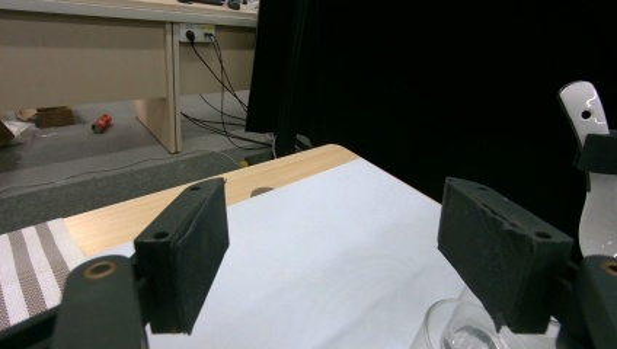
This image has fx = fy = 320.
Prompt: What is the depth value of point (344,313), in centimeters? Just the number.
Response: 30.8

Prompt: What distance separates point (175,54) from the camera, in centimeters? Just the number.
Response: 146.2

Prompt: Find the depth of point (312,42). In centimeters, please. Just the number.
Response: 143.0

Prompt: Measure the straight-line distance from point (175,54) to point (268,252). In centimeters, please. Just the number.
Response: 140.3

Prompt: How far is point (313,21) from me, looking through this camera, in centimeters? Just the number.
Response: 138.4

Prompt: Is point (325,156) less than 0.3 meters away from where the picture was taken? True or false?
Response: false

